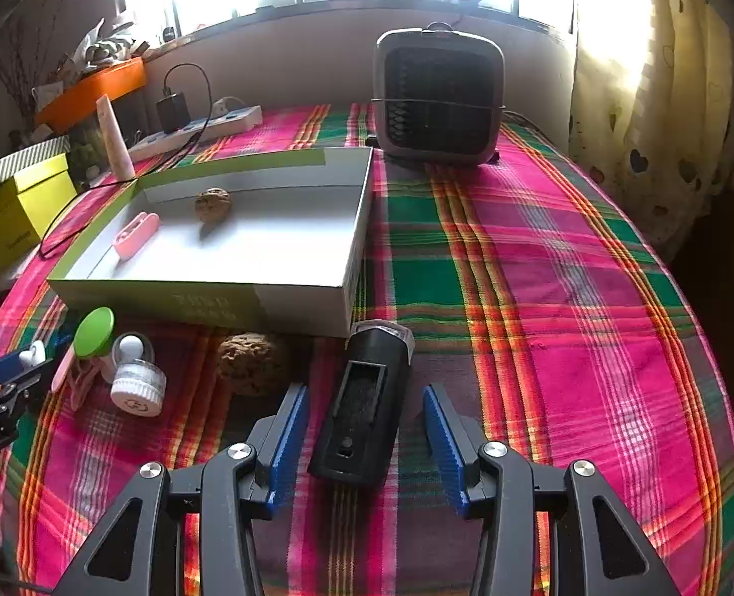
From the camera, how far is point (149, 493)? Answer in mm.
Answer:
51
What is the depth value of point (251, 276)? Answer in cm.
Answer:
17.5
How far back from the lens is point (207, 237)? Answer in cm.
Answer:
20.6
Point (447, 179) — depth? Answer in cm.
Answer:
25.1
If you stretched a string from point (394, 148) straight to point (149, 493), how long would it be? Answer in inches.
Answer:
11.6
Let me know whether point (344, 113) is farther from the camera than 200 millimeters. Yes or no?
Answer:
Yes.
